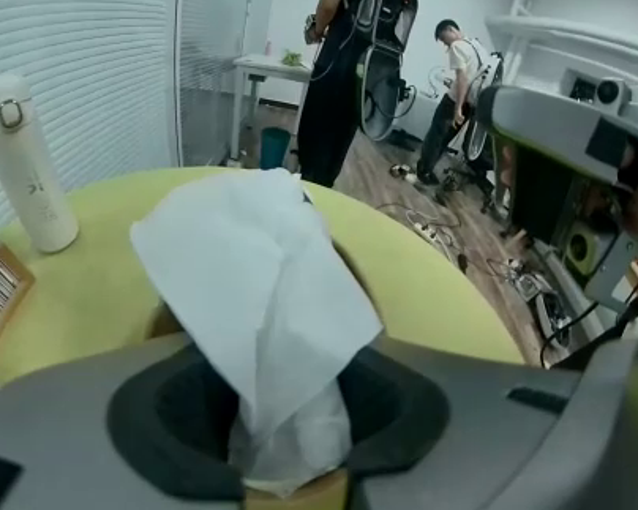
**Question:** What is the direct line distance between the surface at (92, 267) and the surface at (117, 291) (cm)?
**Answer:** Approximately 5.1 centimeters.

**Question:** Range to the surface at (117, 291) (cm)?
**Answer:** It's 20.5 centimeters away.

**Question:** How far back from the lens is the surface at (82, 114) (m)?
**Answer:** 0.287 meters or so.

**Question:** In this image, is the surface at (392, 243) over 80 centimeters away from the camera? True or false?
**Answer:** false

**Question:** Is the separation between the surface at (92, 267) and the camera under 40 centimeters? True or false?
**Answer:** true

